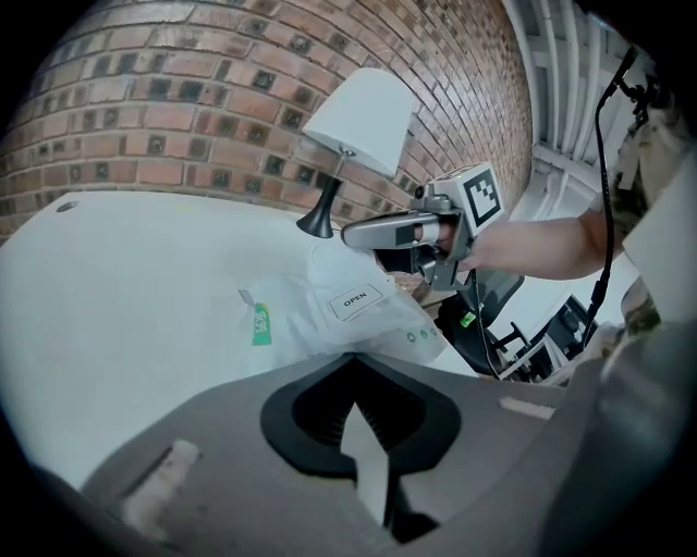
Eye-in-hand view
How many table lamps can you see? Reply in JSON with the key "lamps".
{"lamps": 1}
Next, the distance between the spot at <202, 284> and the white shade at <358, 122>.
321 mm
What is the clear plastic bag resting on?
The white table
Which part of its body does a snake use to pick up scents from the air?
A snake uses its tongue to collect scents from the air.
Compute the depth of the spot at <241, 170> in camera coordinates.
302 mm
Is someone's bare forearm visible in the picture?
Yes, on the right
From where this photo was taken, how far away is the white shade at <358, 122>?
210 mm
